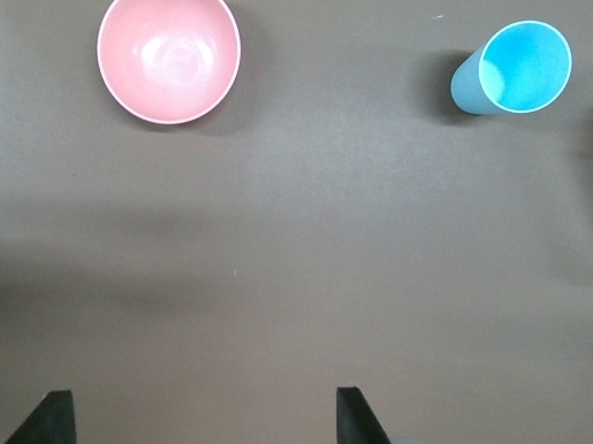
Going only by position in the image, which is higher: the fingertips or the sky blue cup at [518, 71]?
the sky blue cup at [518, 71]
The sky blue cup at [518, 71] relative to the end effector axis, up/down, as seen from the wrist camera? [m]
0.182 m up
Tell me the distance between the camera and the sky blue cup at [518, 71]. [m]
0.423 m
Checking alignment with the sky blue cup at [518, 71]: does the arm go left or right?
right
